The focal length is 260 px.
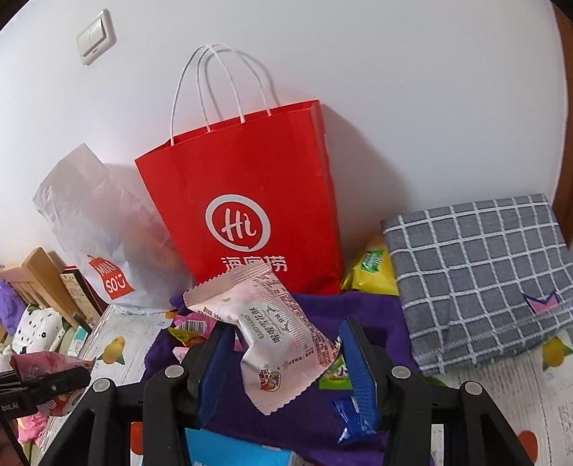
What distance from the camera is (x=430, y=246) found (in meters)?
0.318

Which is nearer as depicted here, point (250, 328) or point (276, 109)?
point (250, 328)

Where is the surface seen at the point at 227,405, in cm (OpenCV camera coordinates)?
(-7.4, 20.9, 25.5)

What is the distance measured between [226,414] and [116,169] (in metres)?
0.459

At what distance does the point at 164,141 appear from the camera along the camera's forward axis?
367 millimetres

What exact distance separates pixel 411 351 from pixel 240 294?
0.236m

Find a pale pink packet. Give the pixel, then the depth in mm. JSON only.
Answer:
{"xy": [279, 332], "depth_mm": 95}

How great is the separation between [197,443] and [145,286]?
268mm

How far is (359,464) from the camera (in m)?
0.154

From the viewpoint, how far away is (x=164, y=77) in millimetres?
302

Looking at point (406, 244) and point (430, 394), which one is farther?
point (406, 244)

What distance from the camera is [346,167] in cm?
35.8

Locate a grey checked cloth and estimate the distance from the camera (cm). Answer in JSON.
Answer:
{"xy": [482, 274], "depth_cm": 27.6}

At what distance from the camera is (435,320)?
25.2 cm

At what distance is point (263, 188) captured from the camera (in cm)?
27.3

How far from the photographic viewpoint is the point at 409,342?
0.251 m

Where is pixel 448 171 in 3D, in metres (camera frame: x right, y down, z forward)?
(0.245, -0.099, 0.326)

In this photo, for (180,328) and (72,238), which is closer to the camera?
(180,328)

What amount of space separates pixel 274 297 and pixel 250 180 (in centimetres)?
18.3
